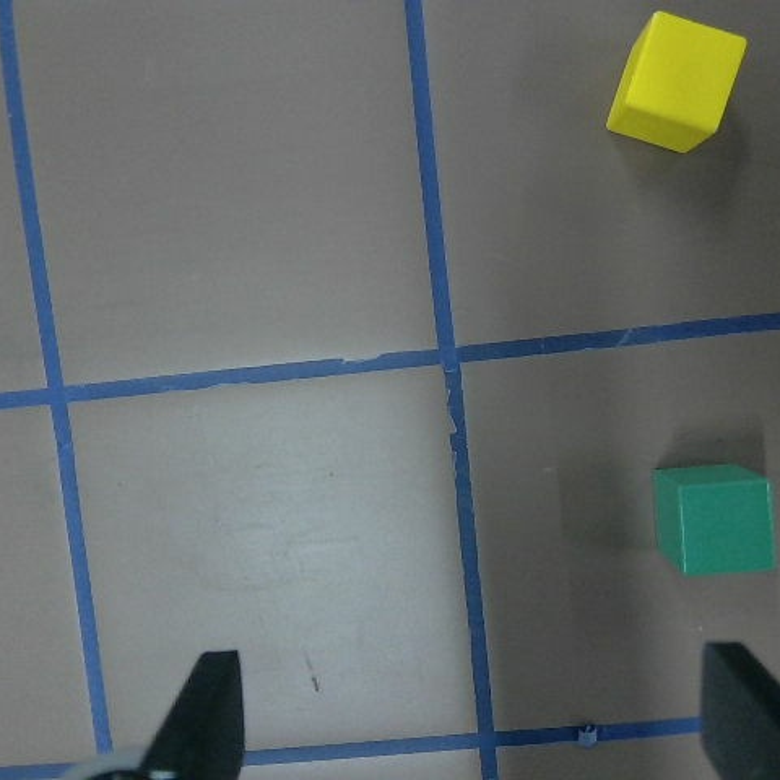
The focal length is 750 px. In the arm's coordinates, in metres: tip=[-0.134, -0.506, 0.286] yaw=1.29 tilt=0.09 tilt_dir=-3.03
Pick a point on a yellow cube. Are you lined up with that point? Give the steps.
Yellow cube: pixel (683, 64)
Spot straight below the gripper: (448, 470)
Error right in the picture ≈ 0.123 m
Error up in the picture ≈ 0.213 m
Picture right, in the arm's axes = (cos(yaw), sin(yaw)) = (cos(1.29), sin(1.29)) = (0.277, 0.961)
Picture up, in the arm's axes = (-sin(yaw), cos(yaw)) = (-0.961, 0.277)
Move = error right × picture right + error up × picture up = 0.123 × (0.277, 0.961) + 0.213 × (-0.961, 0.277) = (-0.171, 0.177) m
Target = tip + move = (-0.134, -0.506) + (-0.171, 0.177) = (-0.305, -0.329) m
Distance to move = √((-0.171)² + 0.177²) = 0.246 m
Lined up (within 0.02 m)? 0.246 ≥ 0.02, so no
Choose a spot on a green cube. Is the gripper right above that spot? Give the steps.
Green cube: pixel (715, 527)
Spot straight below the gripper: (448, 470)
Error right in the picture ≈ 0.141 m
Error up in the picture ≈ -0.026 m
Picture right, in the arm's axes = (cos(yaw), sin(yaw)) = (cos(1.29), sin(1.29)) = (0.277, 0.961)
Picture up, in the arm's axes = (-sin(yaw), cos(yaw)) = (-0.961, 0.277)
Move = error right × picture right + error up × picture up = 0.141 × (0.277, 0.961) + (-0.026) × (-0.961, 0.277) = (0.064, 0.128) m
Target = tip + move = (-0.134, -0.506) + (0.064, 0.128) = (-0.070, -0.378) m
Distance to move = √(0.064² + 0.128²) = 0.143 m
Lined up (within 0.02 m)? 0.143 ≥ 0.02, so no
